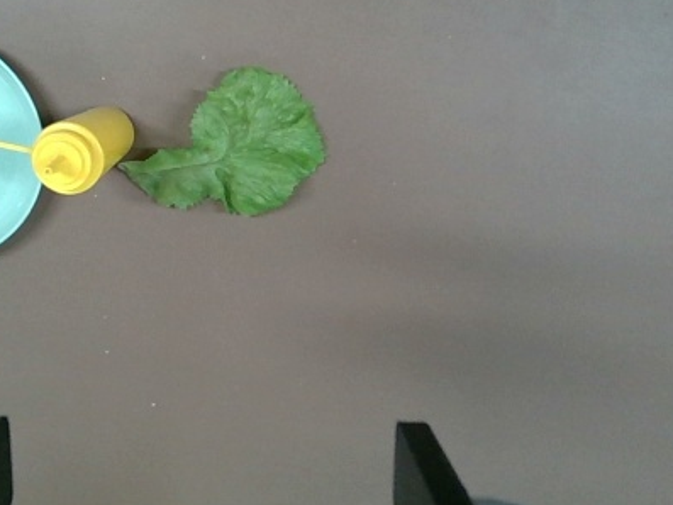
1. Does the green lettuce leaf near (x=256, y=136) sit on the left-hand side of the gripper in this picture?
no
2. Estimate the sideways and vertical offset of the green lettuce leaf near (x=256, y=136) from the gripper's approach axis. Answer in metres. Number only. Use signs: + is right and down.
0.019, -0.066
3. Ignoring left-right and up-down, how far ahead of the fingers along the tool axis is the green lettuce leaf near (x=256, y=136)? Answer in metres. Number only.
0.395
